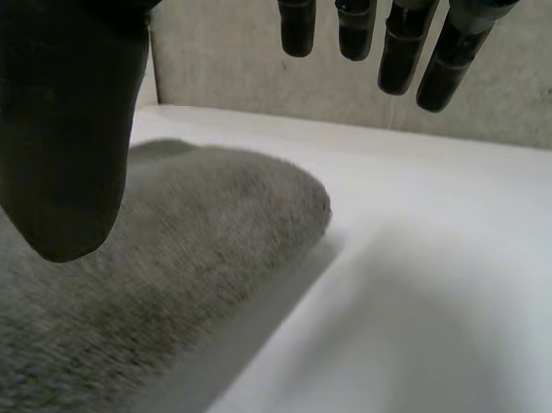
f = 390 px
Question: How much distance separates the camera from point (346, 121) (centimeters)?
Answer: 67.3 cm.

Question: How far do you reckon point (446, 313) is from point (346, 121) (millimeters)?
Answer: 491 mm.

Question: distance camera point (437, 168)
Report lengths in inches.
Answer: 18.1 in.

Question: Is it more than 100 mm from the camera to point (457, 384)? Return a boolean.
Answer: True

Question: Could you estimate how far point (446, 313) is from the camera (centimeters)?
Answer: 23.2 cm.

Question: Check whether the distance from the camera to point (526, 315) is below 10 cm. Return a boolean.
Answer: False

